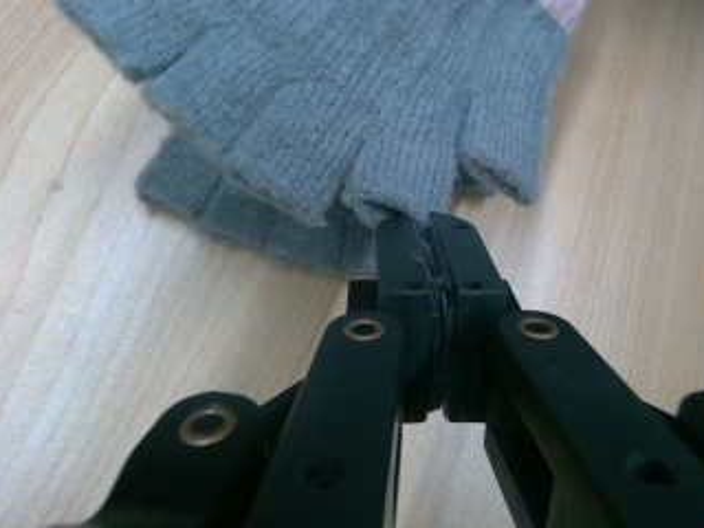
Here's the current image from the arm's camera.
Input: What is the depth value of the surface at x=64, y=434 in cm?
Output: Roughly 13.8 centimeters from the viewpoint.
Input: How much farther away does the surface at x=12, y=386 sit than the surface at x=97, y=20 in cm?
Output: My estimate is 2.8 centimeters.
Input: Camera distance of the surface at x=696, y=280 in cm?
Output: About 17.3 centimeters from the camera.
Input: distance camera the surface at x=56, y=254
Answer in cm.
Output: Close to 15.3 centimeters.
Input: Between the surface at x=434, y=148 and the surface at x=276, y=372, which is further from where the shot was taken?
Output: The surface at x=276, y=372.
